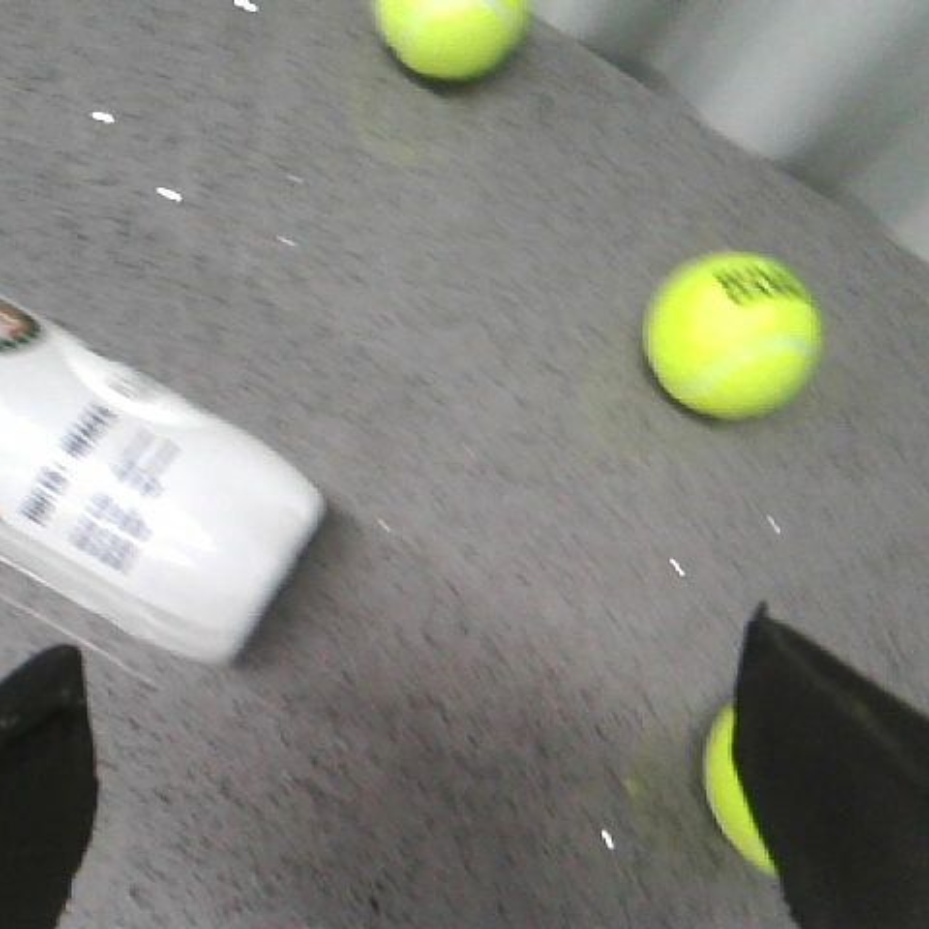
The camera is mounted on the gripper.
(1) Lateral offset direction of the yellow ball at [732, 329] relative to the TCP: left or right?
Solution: right
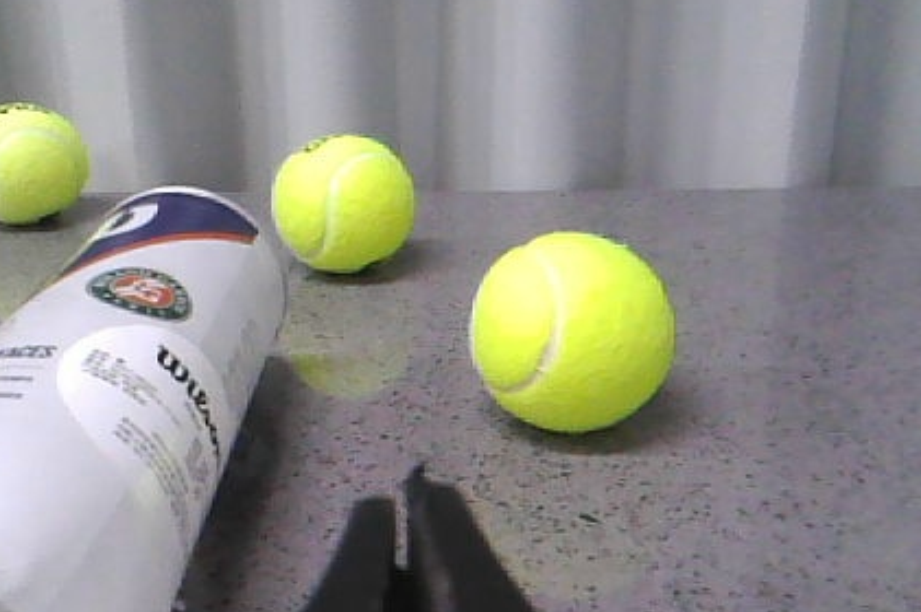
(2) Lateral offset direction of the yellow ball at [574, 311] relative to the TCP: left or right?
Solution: right
